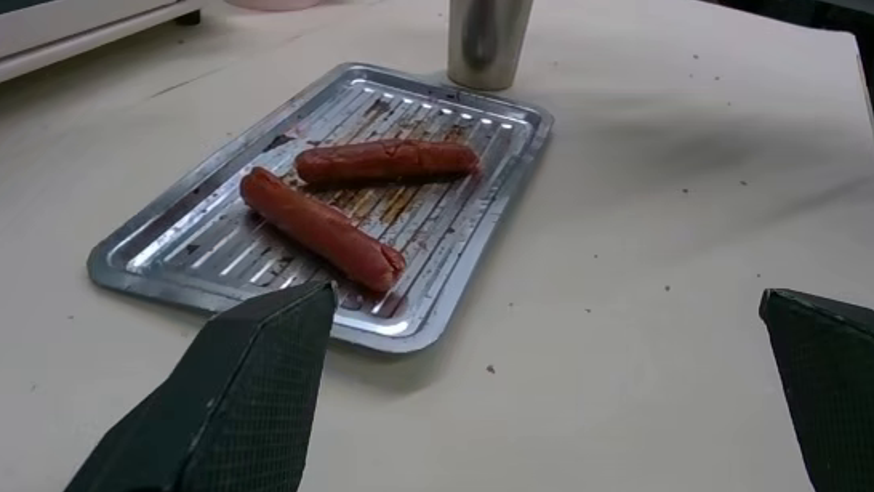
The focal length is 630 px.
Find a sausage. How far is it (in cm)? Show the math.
Pixel: (306, 218)
Edge pixels: (308, 247), (333, 209)
Size in the image = √((333 − 308)² + (247 − 209)²) = 45 px
True size ≈ 1.8 cm
Distance from the camera = focal length × true size / size in the image = 630 × 1.8 / 45 = 25.2 cm
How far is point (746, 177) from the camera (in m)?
0.38
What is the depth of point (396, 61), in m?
0.45
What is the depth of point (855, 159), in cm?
42.6
